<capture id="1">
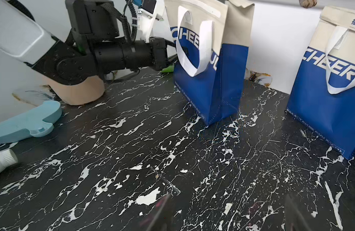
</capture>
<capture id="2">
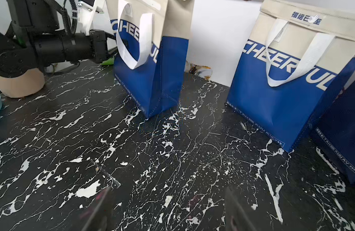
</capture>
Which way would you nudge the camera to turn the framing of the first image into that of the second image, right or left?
Right
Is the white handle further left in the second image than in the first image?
Yes
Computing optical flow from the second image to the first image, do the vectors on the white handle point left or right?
Right
